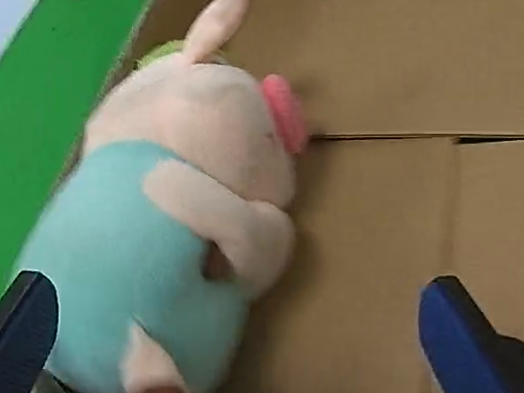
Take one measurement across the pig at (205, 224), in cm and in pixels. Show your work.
Actual span ≈ 10.1 cm
Edge pixels: (67, 176), (292, 255)
Span in the image = √((292 - 67)² + (255 - 176)²) = 238 px
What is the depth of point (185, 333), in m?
0.193
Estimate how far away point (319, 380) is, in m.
0.210
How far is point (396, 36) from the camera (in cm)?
32.0
